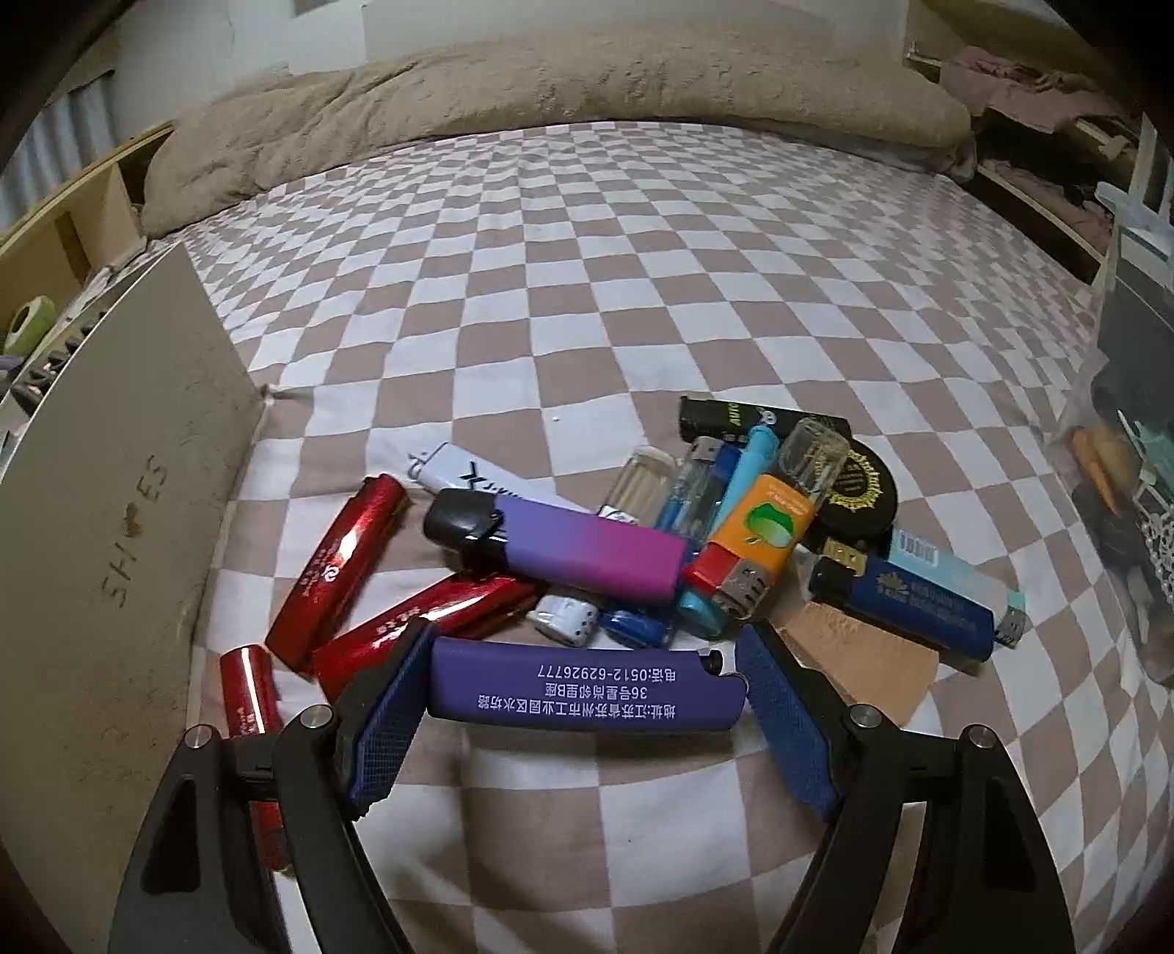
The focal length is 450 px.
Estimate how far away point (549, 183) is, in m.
0.385
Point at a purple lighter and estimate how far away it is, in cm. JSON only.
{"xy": [495, 531], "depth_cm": 13.7}
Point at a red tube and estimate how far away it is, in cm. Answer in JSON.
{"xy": [352, 544], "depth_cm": 14.7}
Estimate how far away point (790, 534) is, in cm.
12.8
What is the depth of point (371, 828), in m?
0.100
